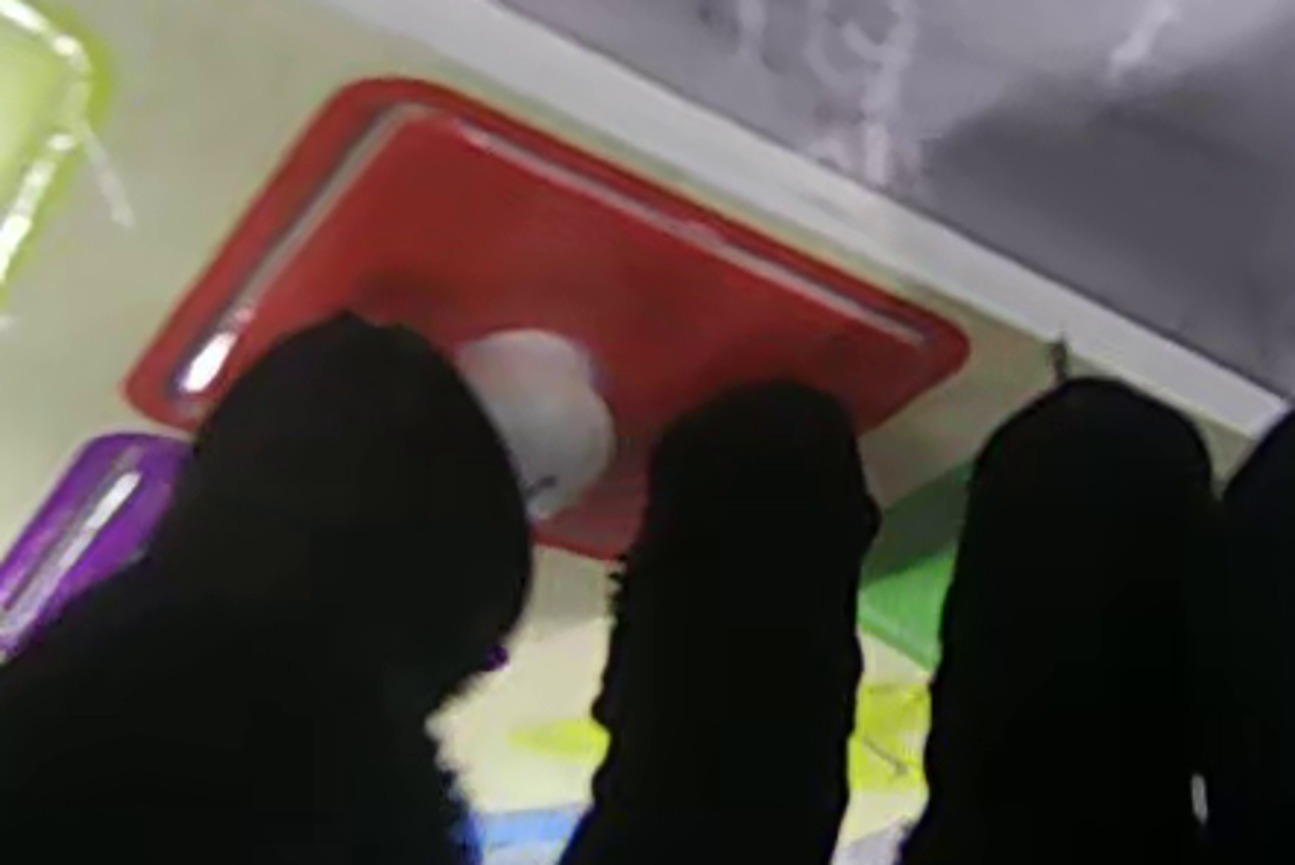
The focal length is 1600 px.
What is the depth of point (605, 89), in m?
0.101
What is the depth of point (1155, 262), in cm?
12.0
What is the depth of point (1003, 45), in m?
0.101
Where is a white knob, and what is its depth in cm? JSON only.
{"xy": [522, 367], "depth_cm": 11.8}
